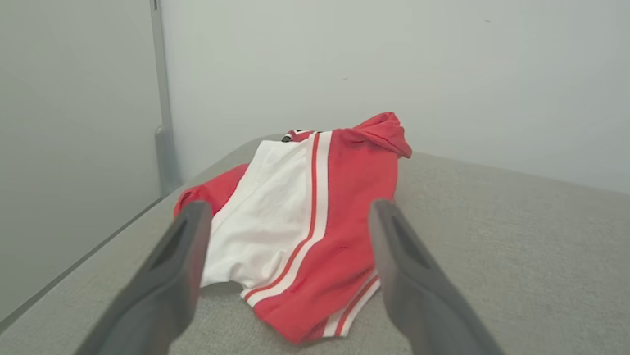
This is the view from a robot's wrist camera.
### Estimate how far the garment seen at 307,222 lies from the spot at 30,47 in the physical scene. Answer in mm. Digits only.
527

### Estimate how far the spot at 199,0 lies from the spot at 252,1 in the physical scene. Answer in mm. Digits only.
115

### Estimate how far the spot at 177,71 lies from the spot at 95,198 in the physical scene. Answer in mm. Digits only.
309

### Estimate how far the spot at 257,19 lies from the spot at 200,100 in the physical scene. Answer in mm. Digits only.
223

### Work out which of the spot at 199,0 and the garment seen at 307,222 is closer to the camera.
garment seen at 307,222

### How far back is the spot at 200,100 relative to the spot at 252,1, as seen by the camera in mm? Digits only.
130

